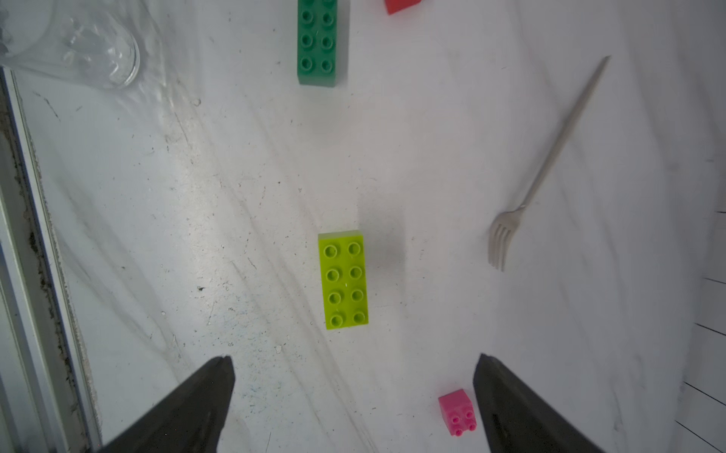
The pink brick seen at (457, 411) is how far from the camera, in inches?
approximately 11 inches
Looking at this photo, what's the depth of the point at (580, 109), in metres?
approximately 0.26 metres
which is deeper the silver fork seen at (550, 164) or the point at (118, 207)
the silver fork seen at (550, 164)
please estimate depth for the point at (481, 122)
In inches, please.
approximately 10 inches
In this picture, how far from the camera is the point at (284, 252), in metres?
approximately 0.25 metres
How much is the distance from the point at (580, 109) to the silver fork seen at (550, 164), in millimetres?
approximately 58 millimetres
